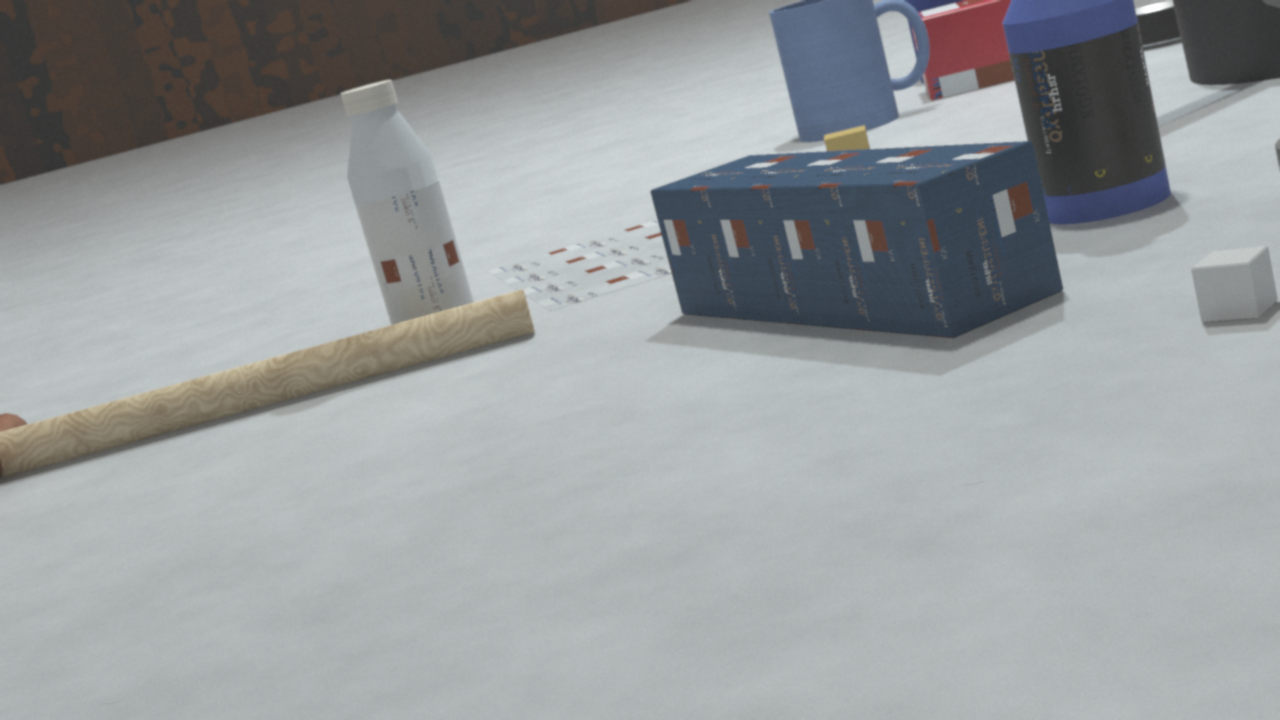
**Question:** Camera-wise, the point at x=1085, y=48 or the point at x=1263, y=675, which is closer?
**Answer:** the point at x=1263, y=675

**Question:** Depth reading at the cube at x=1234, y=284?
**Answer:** about 0.70 m

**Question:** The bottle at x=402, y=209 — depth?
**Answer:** about 1.04 m

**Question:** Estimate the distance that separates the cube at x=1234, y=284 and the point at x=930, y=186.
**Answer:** about 0.14 m

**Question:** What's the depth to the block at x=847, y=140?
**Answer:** about 1.35 m

